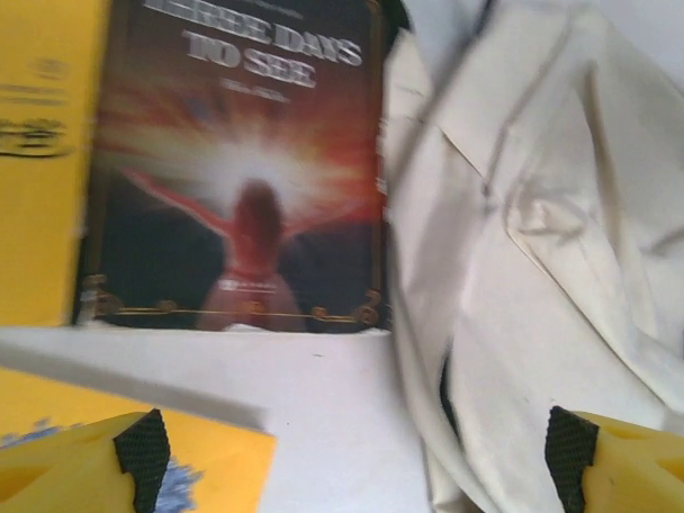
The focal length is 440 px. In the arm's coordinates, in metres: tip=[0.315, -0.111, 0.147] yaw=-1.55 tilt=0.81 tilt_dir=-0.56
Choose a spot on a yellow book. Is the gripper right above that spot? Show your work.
Yellow book: at (44, 42)
Where the gripper would land: (218, 395)
Gap right in the picture ≈ -0.080 m
Gap up in the picture ≈ 0.144 m
Picture right, in the arm's axes = (cos(yaw), sin(yaw)) = (cos(-1.55), sin(-1.55)) = (0.021, -1.000)
Picture up, in the arm's axes = (-sin(yaw), cos(yaw)) = (1.000, 0.021)
Move = gap right × picture right + gap up × picture up = -0.080 × (0.021, -1.000) + 0.144 × (1.000, 0.021) = (0.142, 0.083) m
Target = tip + move = (0.315, -0.111) + (0.142, 0.083) = (0.457, -0.028) m
Distance to move = √(0.142² + 0.083²) = 0.164 m
Lined up (within 0.02 m)? 0.164 ≥ 0.02, so no
